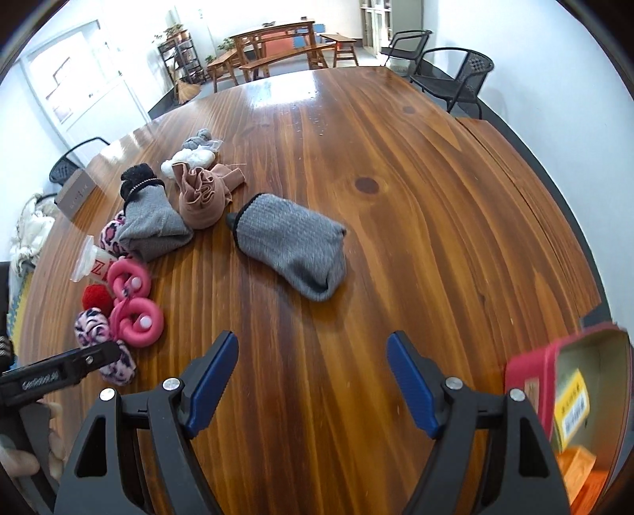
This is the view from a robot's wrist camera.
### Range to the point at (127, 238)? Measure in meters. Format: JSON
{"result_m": 0.191}

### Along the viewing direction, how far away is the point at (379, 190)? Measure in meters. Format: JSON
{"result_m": 0.240}

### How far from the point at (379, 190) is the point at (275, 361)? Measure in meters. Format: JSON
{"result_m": 0.194}

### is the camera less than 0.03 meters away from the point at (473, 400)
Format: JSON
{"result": false}

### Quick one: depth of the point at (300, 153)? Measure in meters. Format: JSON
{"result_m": 0.285}

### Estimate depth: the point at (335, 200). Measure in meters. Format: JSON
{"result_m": 0.239}

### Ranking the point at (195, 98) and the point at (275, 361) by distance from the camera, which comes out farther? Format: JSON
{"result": "point at (195, 98)"}

